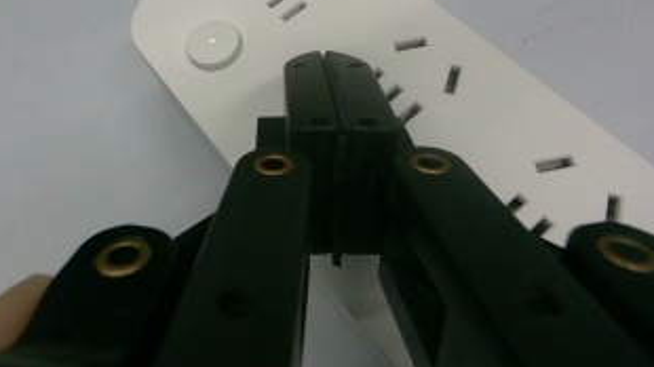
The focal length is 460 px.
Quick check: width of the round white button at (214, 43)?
Around 0.6in
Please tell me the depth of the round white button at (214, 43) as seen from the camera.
Around 5.0in
